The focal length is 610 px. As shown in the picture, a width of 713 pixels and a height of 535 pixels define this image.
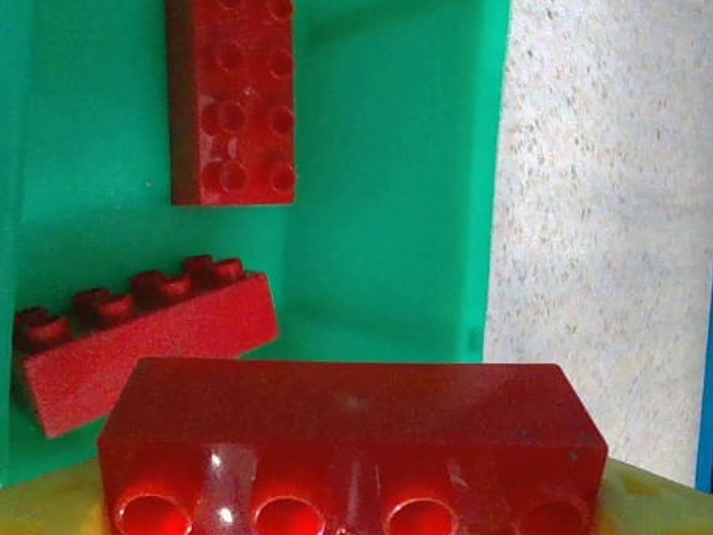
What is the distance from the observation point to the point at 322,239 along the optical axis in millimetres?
184

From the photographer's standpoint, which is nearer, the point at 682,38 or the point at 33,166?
the point at 33,166

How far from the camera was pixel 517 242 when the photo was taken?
0.980 ft

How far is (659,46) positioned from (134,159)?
0.35m

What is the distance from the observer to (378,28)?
0.559 feet

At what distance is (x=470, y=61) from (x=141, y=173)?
9.4 cm

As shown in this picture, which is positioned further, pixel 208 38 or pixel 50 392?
pixel 208 38

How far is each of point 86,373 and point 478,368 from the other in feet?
0.30

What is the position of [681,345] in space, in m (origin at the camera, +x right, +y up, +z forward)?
(0.233, -0.056, 0.440)

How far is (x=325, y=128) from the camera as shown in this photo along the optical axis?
0.18m

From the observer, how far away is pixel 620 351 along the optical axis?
14.94 inches

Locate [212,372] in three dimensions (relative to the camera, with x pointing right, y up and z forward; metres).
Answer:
(-0.019, -0.014, 0.082)

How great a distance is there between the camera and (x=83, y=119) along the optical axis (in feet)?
0.52

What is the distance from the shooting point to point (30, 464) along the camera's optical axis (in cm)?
12.8

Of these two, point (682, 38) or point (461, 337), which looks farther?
point (682, 38)

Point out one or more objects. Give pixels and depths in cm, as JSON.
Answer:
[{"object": "tilted red brick", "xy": [145, 342], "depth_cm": 14.2}, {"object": "flat red brick", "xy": [231, 86], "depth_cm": 16.6}]

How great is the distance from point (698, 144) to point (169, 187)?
397mm

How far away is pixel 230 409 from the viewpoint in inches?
2.95
